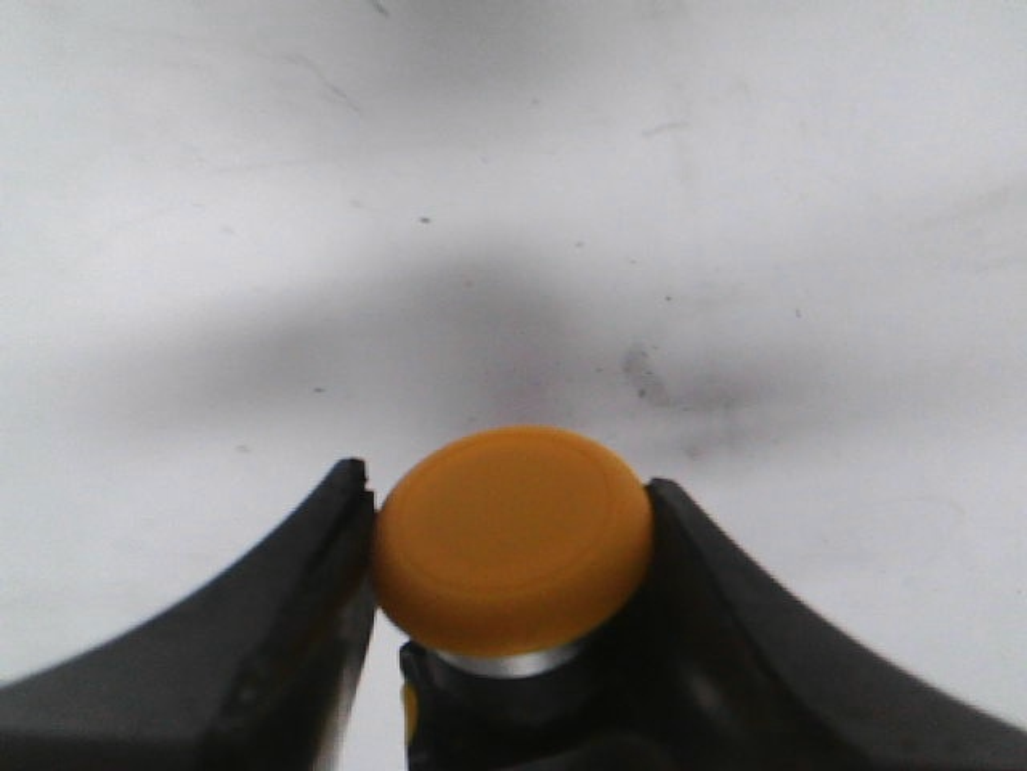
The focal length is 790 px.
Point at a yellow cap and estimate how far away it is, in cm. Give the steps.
Position in the image: (515, 537)
Edges: (376, 541), (650, 541)
Size in the image = 650 - 376 = 274 px
Actual size: about 3.7 cm
Depth = focal length * actual size / size in the image = 790 * 3.7 / 274 = 10.7 cm
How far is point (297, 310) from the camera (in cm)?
16.8
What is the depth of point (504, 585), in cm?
9.7
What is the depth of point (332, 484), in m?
0.106
